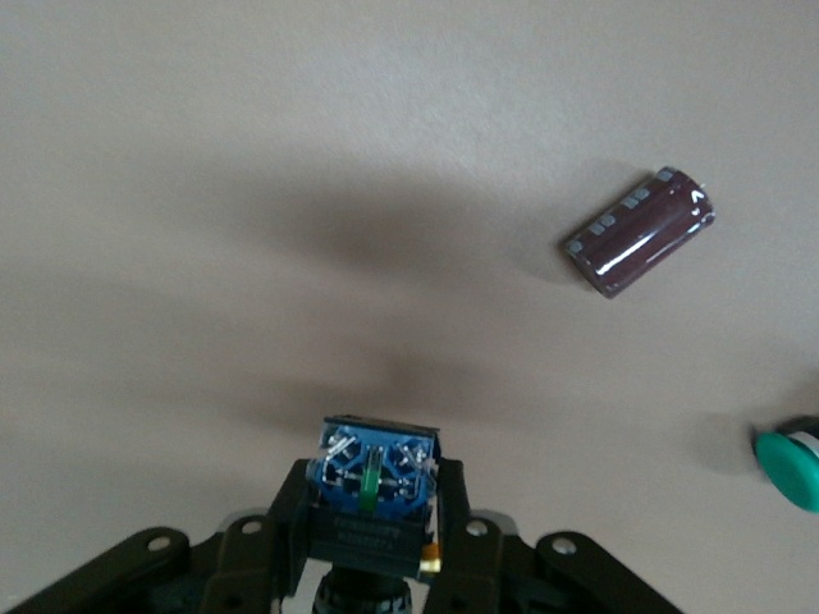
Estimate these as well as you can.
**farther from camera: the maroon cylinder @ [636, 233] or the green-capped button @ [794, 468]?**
The green-capped button.

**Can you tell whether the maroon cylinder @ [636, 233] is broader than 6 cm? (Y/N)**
N.

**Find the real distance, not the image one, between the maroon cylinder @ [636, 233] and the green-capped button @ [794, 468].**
About 0.138 m.

